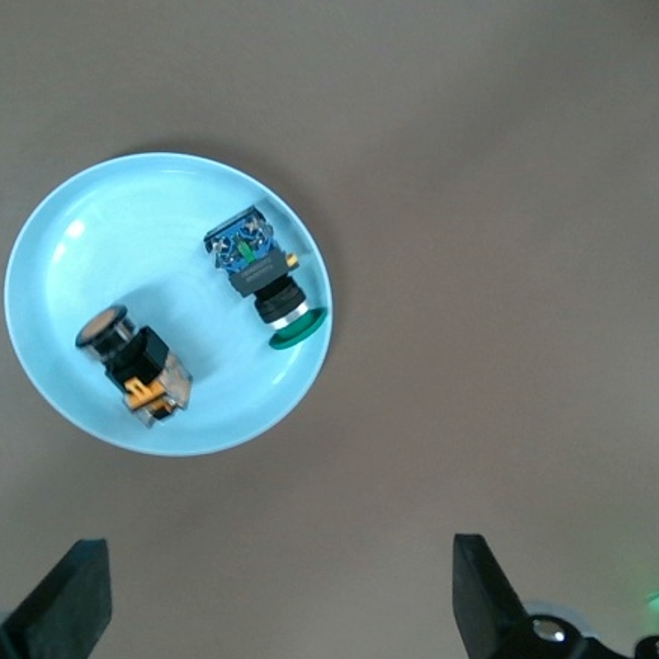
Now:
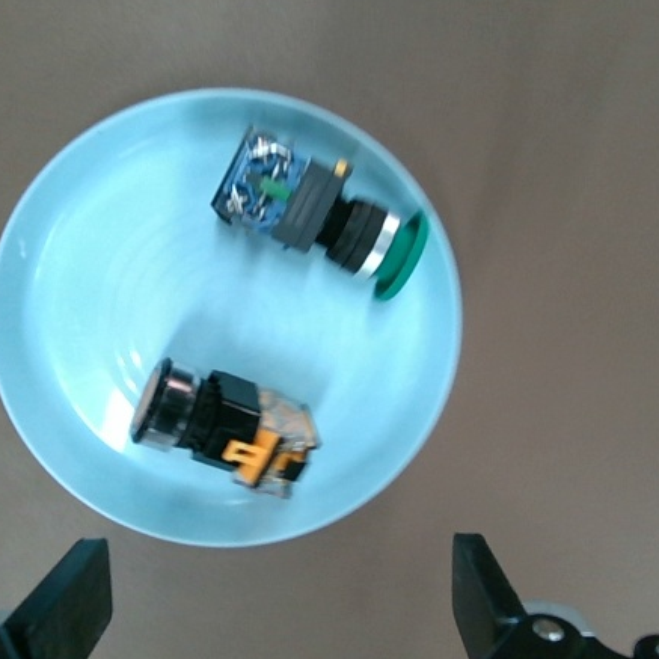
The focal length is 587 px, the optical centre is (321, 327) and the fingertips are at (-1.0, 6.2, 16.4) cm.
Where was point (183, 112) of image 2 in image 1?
[218, 171]
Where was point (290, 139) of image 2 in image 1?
[273, 223]
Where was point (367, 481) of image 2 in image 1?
[200, 443]
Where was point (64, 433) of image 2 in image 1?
[31, 312]
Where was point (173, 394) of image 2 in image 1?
[117, 334]
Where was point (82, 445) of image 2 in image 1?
[37, 324]
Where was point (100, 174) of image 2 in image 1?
[148, 172]
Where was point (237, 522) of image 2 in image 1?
[107, 423]
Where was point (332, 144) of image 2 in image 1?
[297, 241]
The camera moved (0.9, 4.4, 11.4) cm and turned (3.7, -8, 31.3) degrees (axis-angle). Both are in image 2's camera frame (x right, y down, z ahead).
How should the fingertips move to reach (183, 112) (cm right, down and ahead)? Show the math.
Match in image 1: (218, 171)
Lens distortion: small
With the camera's turn undone = (218, 171) rotated by (-3.7, 8, -31.3) degrees = (244, 264)
Disparity in y = 264 - 112 = 152 px
Pixels from centre = 264 - 327 = -63 px
Depth = (focal length * move down - pixels from centre * move ahead) / disparity = (587 * 4.4 - (-63) * 11.4) / 152 = (2582.8 - (-718.2)) / 152 = 3301 / 152 = 21.7 cm
Right of the camera = (x - centre x) * depth / focal length = (183 - 321) * 21.7 / 587 = -5.1 cm
Down from the camera = (y - centre y) * depth / focal length = (112 - 327) * 21.7 / 587 = -7.9 cm
From the fingertips = (right, down, depth) - fingertips = (-5.1, -7.9, 21.7) - (-1.0, 6.2, 16.4) = (-4.1, -14.1, 5.3) cm
Between the fingers? no
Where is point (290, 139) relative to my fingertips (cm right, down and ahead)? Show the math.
Match in image 1: (273, 223)
Lens distortion: small
With the camera's turn undone = (273, 223) rotated by (-3.7, 8, -31.3) degrees = (315, 278)
Disparity in y = 278 - 139 = 139 px
Pixels from centre = 278 - 327 = -49 px
Depth = (focal length * move down - pixels from centre * move ahead) / disparity = (587 * 4.4 - (-49) * 11.4) / 139 = (2582.8 - (-558.6)) / 139 = 3141.4 / 139 = 22.6 cm
Right of the camera = (x - centre x) * depth / focal length = (290 - 321) * 22.6 / 587 = -1.2 cm
Down from the camera = (y - centre y) * depth / focal length = (139 - 327) * 22.6 / 587 = -7.2 cm
From the fingertips = (right, down, depth) - fingertips = (-1.2, -7.2, 22.6) - (-1.0, 6.2, 16.4) = (-0.2, -13.4, 6.2) cm
Between the fingers? no
